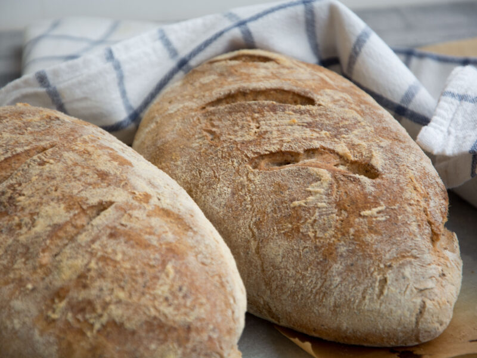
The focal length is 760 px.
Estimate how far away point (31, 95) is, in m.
0.587
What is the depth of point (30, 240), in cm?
42.7
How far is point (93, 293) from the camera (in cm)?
41.0
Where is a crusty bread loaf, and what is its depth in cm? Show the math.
Pixel: (312, 198)
Opposite edges: (185, 76), (443, 327)
Apparent span = √((443 - 185)² + (327 - 76)²) = 360 px
Actual span ≈ 23.0 cm
Depth = focal length × actual span / apparent span = 760 × 23.0 / 360 = 48.6 cm
